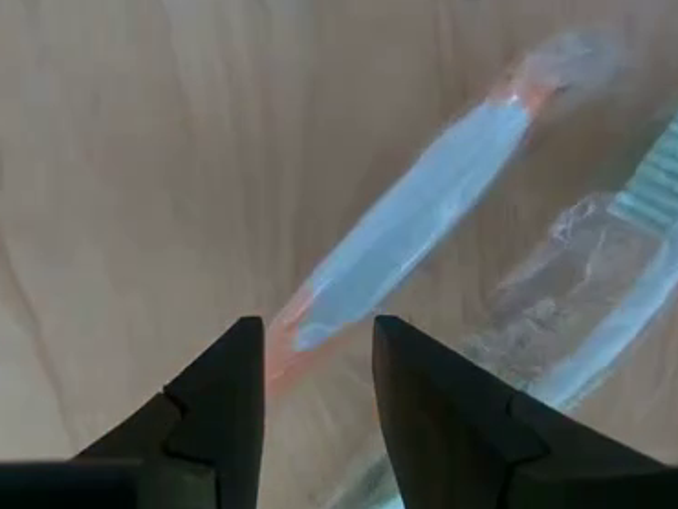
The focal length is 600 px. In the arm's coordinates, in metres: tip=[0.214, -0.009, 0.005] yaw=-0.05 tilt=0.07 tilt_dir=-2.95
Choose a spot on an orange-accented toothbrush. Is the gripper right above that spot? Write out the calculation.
Orange-accented toothbrush: at (413, 227)
Going straight down, the gripper lands at: (313, 295)
Gap right in the image ≈ 0.019 m
Gap up in the image ≈ 0.016 m
Image right, in the arm's axes = (cos(yaw), sin(yaw)) = (cos(-0.05), sin(-0.05)) = (0.999, -0.050)
Image up, in the arm's axes = (-sin(yaw), cos(yaw)) = (0.050, 0.999)
Move = gap right * image right + gap up * image up = 0.019 * (0.999, -0.050) + 0.016 * (0.050, 0.999) = (0.020, 0.015) m
Target = tip + move = (0.214, -0.009) + (0.020, 0.015) = (0.234, 0.006) m
Distance to move = sqrt(0.020^2 + 0.015^2) = 0.025 m
Lined up (within 0.02 m)? 0.025 >= 0.02, so no
